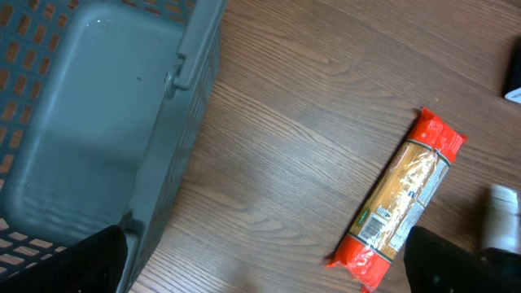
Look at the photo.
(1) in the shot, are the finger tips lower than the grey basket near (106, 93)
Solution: yes
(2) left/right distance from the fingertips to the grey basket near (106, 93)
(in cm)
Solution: 24.4 centimetres left
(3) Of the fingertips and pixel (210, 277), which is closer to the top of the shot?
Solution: the fingertips
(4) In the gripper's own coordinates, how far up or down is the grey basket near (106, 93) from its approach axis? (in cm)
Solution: 3.2 centimetres down
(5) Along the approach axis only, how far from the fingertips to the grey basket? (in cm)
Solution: 33.5 centimetres
